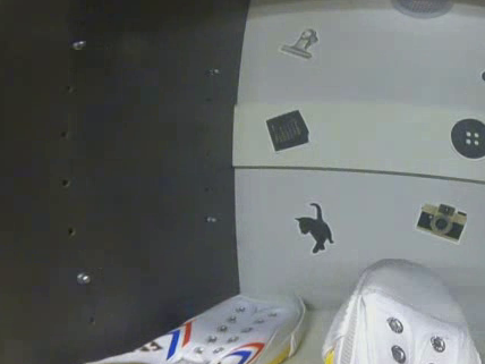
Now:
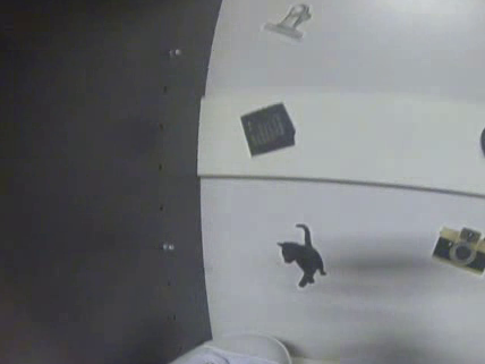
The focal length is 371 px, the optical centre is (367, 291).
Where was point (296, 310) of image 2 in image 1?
[309, 271]
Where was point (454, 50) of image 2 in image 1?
[431, 64]
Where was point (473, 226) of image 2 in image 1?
[448, 202]
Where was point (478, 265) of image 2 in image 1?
[454, 234]
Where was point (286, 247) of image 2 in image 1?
[302, 221]
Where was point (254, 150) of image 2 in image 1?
[277, 146]
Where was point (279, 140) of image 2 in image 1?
[296, 138]
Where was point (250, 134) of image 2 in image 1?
[274, 134]
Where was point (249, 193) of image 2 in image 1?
[273, 179]
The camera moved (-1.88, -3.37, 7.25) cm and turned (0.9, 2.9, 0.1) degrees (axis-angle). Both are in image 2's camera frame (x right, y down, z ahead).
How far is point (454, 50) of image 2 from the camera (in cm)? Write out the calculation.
Match in image 1: (431, 64)
Lens distortion: too large to triangulate
Estimated depth ≈ 20.4 cm
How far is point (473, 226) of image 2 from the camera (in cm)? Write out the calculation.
Match in image 1: (448, 202)
Lens distortion: too large to triangulate
Estimated depth ≈ 25.4 cm
